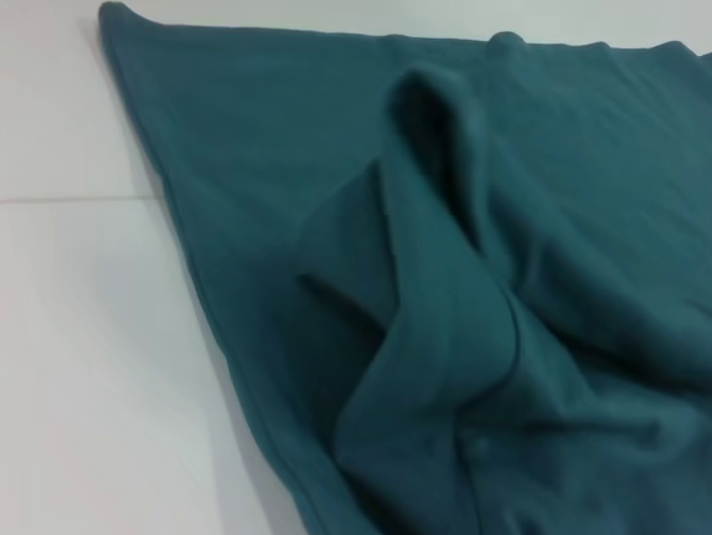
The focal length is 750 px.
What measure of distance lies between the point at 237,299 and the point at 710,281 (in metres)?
0.25

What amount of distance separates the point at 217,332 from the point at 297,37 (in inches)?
10.41

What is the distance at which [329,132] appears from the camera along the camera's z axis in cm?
40.3

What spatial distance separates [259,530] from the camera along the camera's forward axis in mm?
220

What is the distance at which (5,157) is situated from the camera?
325 mm

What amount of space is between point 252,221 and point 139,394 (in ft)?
0.34

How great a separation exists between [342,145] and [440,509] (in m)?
0.21

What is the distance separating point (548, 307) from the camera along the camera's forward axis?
1.057 feet

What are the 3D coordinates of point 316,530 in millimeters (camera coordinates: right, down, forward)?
(-12, 78, 224)

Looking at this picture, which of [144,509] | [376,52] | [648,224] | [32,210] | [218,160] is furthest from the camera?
[376,52]

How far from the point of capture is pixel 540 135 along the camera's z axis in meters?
0.46

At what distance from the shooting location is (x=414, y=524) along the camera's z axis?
23.7cm

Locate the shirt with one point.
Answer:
(464, 324)

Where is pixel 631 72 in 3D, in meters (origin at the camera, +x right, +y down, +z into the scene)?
(0.203, -0.143, 0.563)

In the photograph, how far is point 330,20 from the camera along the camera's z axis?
520 mm

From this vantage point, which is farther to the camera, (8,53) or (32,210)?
(8,53)

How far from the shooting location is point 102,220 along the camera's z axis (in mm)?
308

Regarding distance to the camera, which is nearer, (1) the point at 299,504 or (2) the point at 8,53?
(1) the point at 299,504
